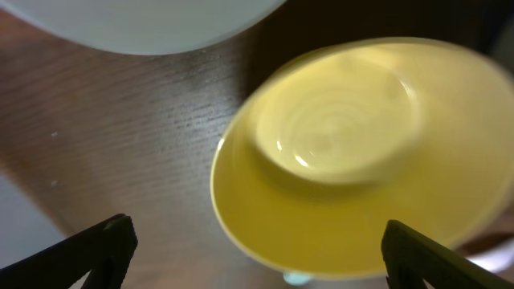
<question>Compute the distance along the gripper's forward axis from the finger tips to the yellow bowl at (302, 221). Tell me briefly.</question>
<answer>The yellow bowl: 1.9 inches.</answer>
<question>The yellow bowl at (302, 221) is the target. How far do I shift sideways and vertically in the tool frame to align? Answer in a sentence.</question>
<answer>The gripper should go 1.1 inches to the right and 1.3 inches down.</answer>
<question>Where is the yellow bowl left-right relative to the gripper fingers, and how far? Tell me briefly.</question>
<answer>For the yellow bowl: 1.1 inches to the right.</answer>
